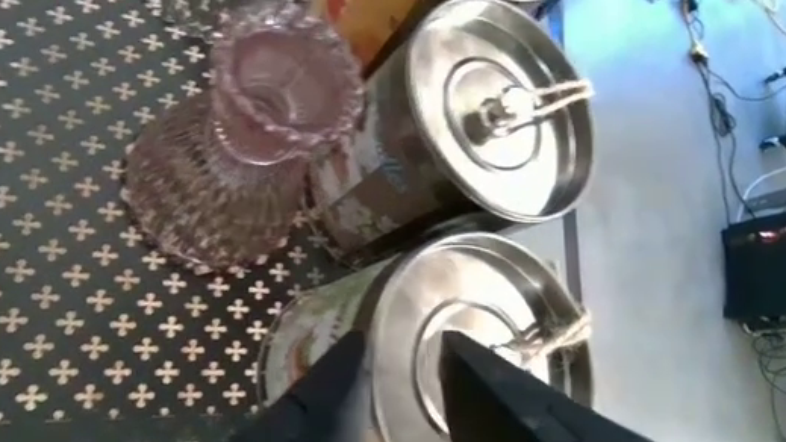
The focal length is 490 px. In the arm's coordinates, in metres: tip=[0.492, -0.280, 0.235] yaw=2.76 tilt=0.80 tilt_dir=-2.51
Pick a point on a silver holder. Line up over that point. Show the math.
Silver holder: at (414, 317)
Spot straight below the gripper: (405, 350)
Error right in the image ≈ 0.002 m
Error up in the image ≈ 0.007 m
Image right, in the arm's axes = (cos(yaw), sin(yaw)) = (cos(2.76), sin(2.76)) = (-0.928, 0.372)
Image up, in the arm's axes = (-sin(yaw), cos(yaw)) = (-0.372, -0.928)
Move = error right × image right + error up × image up = 0.002 × (-0.928, 0.372) + 0.007 × (-0.372, -0.928) = (-0.004, -0.006) m
Goal = tip + move = (0.492, -0.280) + (-0.004, -0.006) = (0.488, -0.286) m
Length of the move = √((-0.004)² + (-0.006)²) = 0.007 m
Lined up to begin with (within 0.02 m)? 0.007 < 0.02, so yes
